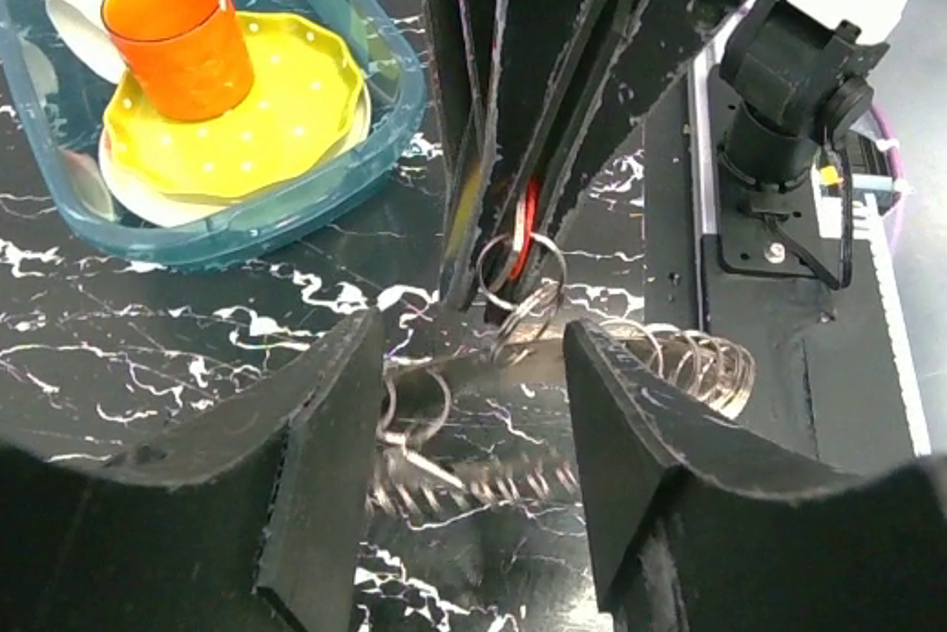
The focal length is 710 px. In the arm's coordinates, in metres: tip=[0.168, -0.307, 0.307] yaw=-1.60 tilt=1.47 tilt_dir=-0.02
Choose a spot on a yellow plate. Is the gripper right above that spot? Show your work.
Yellow plate: at (292, 117)
Spot straight below the gripper: (497, 582)
Gap right in the image ~ -0.157 m
Gap up in the image ~ 0.323 m
Image right, in the arm's axes = (cos(yaw), sin(yaw)) = (cos(-1.60), sin(-1.60)) = (-0.029, -1.000)
Image up, in the arm's axes = (-sin(yaw), cos(yaw)) = (1.000, -0.029)
Move = gap right * image right + gap up * image up = -0.157 * (-0.029, -1.000) + 0.323 * (1.000, -0.029) = (0.328, 0.148) m
Target = tip + move = (0.168, -0.307) + (0.328, 0.148) = (0.496, -0.159) m
Length of the move = sqrt(0.328**2 + 0.148**2) = 0.360 m
Lined up (within 0.02 m)? 0.360 >= 0.02, so no
